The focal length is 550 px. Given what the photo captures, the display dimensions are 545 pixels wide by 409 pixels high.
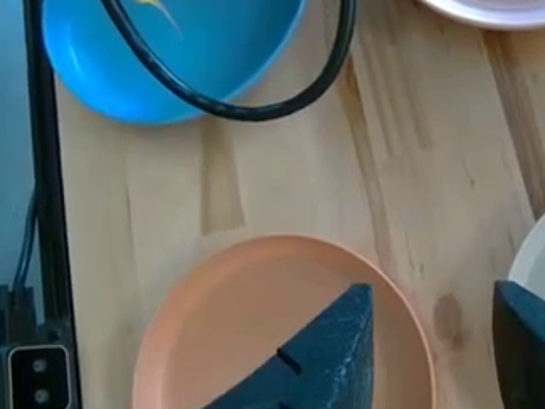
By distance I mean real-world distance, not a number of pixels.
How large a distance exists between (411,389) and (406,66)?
8.17 inches

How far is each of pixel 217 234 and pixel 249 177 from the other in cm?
4.4

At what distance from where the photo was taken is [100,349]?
0.397 meters

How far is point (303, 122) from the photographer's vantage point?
1.237ft

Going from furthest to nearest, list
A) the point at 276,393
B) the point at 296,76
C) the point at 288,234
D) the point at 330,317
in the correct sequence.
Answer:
the point at 296,76 > the point at 288,234 > the point at 330,317 > the point at 276,393

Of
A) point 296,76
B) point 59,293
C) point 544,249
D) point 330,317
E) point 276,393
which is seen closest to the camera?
point 276,393

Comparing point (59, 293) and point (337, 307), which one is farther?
point (59, 293)

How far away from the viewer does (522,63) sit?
12.96 inches

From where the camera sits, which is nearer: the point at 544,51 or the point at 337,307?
the point at 337,307

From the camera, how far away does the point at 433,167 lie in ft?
1.107

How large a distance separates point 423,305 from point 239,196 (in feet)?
0.473

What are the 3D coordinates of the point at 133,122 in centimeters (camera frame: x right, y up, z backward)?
(-9.1, 5.5, -39.3)

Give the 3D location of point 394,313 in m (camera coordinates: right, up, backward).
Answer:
(0.073, -0.065, -0.318)

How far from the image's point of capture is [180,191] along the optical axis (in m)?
0.400

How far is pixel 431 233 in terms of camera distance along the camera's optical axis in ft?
1.081

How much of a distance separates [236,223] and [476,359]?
0.589ft

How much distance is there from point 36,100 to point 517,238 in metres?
0.373

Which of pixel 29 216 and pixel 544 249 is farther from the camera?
pixel 29 216

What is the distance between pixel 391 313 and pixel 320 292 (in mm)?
49

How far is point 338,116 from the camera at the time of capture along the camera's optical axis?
1.207 feet

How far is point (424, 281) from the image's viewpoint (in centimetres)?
32.5

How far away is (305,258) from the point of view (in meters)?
0.347

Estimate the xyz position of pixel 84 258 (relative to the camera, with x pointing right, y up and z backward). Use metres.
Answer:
(-0.129, -0.038, -0.417)
